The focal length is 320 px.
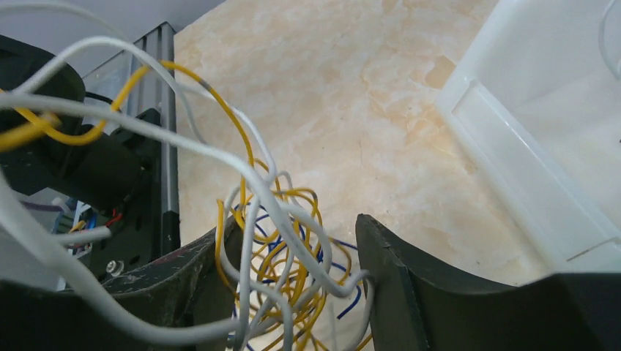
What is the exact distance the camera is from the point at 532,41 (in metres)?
0.152

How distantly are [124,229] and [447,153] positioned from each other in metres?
0.270

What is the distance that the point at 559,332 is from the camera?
0.037 m

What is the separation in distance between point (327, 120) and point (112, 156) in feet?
0.626

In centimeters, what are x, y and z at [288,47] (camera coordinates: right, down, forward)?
(-2.3, -13.5, 32.8)

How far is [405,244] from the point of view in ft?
0.344

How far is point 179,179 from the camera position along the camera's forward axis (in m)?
0.297

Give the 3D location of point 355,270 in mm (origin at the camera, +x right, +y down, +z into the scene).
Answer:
(27, 56, 188)

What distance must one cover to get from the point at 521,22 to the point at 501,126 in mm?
47

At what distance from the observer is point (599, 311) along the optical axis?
0.032m

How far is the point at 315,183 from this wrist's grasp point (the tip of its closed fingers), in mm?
83

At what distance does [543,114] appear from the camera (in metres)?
0.184

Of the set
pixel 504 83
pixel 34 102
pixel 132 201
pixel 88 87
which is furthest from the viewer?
pixel 88 87

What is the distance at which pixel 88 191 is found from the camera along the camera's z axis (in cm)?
27.1

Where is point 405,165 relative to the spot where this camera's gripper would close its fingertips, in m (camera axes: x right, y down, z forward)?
(0.066, -0.028, 0.059)

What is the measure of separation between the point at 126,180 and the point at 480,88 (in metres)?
0.289

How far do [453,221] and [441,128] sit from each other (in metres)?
0.066

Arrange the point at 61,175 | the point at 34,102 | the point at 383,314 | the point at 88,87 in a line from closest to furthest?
the point at 383,314 < the point at 34,102 < the point at 61,175 < the point at 88,87

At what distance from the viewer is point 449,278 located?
0.075 metres

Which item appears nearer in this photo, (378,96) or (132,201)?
(378,96)

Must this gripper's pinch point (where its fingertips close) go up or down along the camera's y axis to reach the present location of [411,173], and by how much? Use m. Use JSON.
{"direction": "up", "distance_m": 0.023}

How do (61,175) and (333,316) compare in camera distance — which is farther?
(61,175)

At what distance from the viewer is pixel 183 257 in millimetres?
92

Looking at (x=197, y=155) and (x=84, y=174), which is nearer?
(x=84, y=174)

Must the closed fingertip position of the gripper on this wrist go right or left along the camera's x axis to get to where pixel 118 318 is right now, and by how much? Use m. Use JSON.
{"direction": "left", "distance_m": 0.025}

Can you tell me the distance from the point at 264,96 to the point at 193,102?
0.325ft

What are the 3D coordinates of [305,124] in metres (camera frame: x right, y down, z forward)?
(-0.005, -0.044, 0.264)
